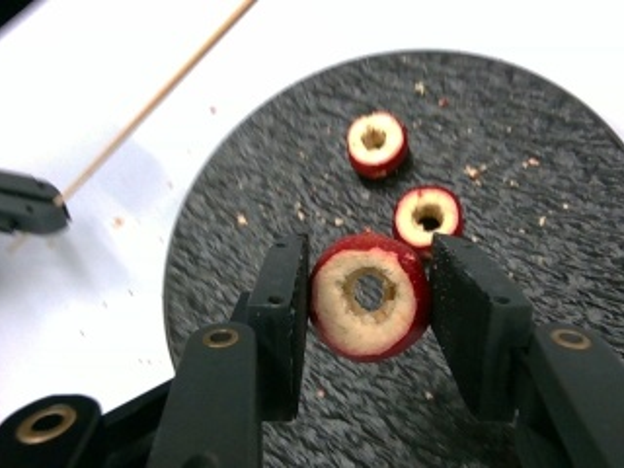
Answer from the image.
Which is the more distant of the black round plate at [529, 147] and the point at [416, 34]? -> the point at [416, 34]
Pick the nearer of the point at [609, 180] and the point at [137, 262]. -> the point at [609, 180]
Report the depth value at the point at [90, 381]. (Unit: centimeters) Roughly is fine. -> roughly 23 cm
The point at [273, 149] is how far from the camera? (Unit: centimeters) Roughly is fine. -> roughly 22 cm
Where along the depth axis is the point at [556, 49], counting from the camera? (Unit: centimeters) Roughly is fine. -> roughly 21 cm
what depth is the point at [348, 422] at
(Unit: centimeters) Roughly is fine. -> roughly 16 cm
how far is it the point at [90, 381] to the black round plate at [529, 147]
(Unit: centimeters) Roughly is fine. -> roughly 24 cm
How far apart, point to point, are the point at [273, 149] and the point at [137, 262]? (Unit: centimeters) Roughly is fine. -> roughly 10 cm
